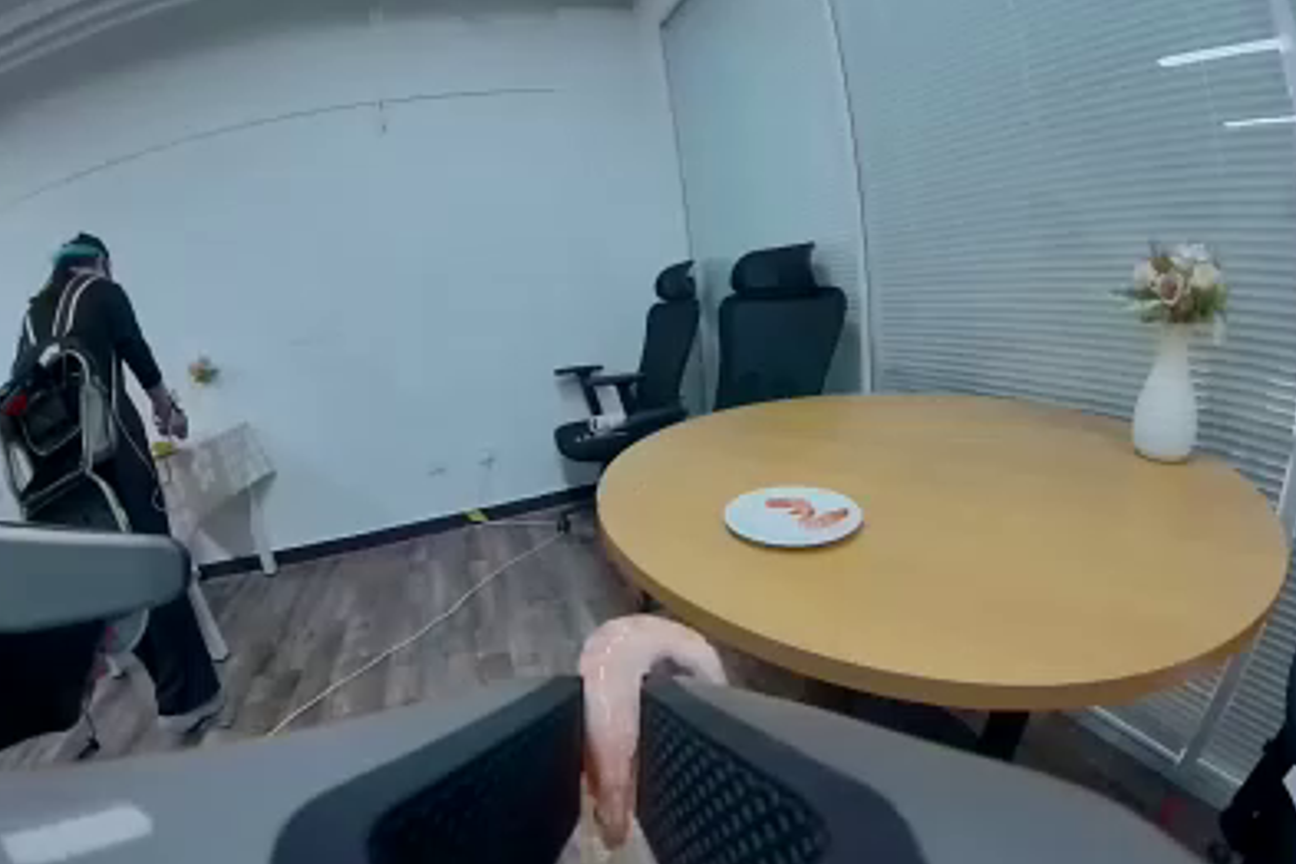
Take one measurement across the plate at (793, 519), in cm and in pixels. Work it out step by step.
True size ≈ 15.2 cm
Edge pixels: (723, 517), (862, 517)
Size in pixels = 862 - 723 = 139 px
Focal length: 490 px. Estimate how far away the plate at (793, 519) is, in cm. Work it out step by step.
Distance = focal length · true size / size in pixels = 490 · 15.2 / 139 = 53.6 cm
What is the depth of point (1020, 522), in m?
0.44
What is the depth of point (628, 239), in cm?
228.9
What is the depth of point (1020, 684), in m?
0.25
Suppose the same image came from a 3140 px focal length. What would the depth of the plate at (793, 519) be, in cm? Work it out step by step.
Distance = focal length · true size / size in pixels = 3140 · 15.2 / 139 = 343.4 cm
